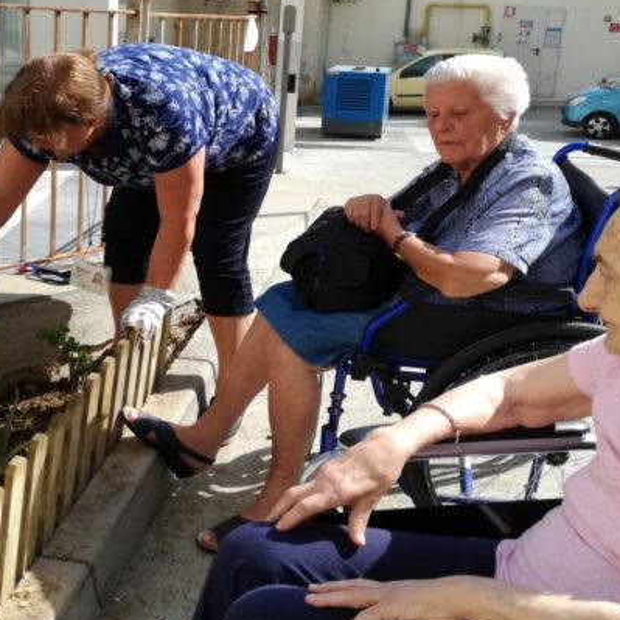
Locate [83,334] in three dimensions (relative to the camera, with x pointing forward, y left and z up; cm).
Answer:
(369, 84, -9)

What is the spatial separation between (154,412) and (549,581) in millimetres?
1702

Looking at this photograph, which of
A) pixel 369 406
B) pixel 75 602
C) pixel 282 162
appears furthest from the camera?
pixel 282 162

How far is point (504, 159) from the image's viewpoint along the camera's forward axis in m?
2.68

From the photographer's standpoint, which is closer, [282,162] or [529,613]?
[529,613]

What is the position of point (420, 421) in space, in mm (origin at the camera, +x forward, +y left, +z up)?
(1968, -211, -215)

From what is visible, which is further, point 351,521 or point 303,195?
point 303,195

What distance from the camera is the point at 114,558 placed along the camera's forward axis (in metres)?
2.60

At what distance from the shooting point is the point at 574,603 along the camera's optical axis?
1478 mm

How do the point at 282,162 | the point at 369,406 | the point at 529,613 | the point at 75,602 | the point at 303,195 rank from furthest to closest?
the point at 282,162
the point at 303,195
the point at 369,406
the point at 75,602
the point at 529,613

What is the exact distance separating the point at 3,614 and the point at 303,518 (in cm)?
76

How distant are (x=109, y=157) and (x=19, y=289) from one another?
1.00 m

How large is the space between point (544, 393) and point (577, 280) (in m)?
0.72

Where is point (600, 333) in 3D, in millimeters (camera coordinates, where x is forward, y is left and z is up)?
(2576, -726, -57)

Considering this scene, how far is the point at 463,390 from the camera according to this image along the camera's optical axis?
2052 mm

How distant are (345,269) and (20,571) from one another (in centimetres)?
109

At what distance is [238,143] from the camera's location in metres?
3.07

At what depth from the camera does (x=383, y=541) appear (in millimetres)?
1873

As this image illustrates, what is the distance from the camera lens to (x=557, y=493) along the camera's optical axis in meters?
3.24

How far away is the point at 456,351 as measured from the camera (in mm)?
2638

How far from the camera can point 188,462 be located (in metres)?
2.98

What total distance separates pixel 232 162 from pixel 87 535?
1.22m

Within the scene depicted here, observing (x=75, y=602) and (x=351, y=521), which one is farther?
(x=75, y=602)
